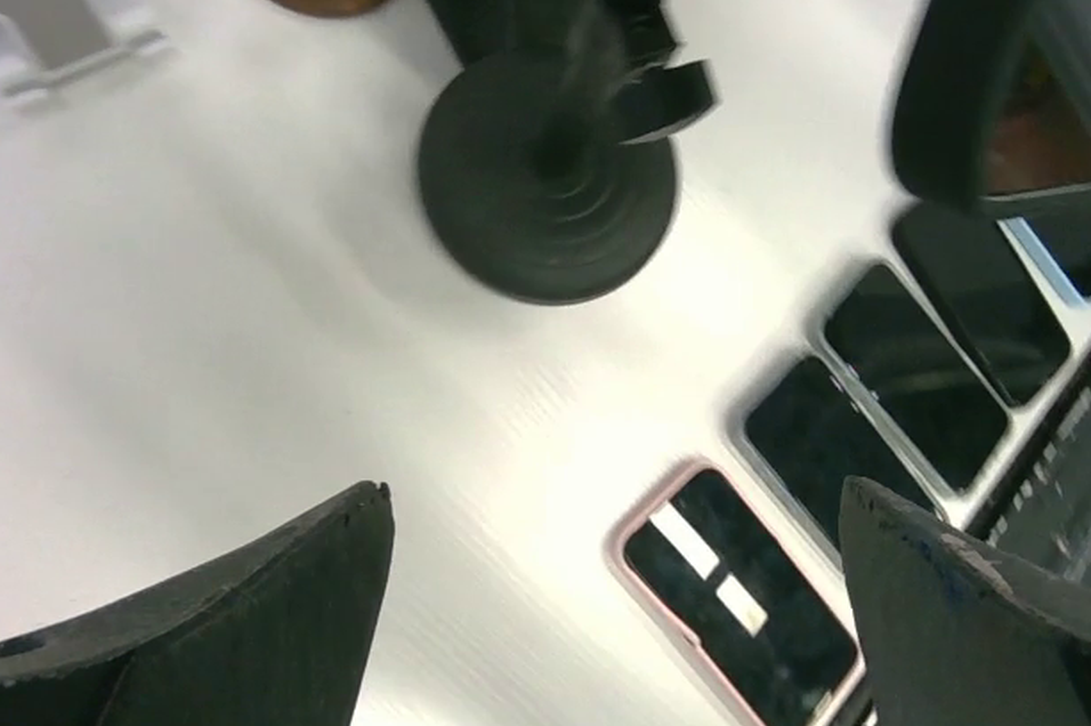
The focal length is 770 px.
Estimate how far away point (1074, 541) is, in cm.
50.6
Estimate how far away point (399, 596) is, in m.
0.349
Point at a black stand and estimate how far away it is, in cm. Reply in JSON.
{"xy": [518, 146], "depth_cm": 33.8}
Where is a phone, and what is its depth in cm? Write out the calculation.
Location: (702, 556)
Endpoints: (694, 646), (789, 561)
Size in the image = √((789 − 694)² + (646 − 561)²) = 127 px
Real size ≈ 7.0 cm
Distance from the camera = focal length × real size ÷ size in the image = 770 × 7.0 ÷ 127 = 42.4 cm
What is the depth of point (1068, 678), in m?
0.071
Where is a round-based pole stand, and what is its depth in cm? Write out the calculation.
Location: (550, 198)
Endpoints: (436, 103), (642, 266)
Size in the image = √((642 − 436)² + (266 − 103)²) = 263 px
Real size ≈ 11.6 cm
Distance from the camera = focal length × real size ÷ size in the image = 770 × 11.6 ÷ 263 = 34.0 cm
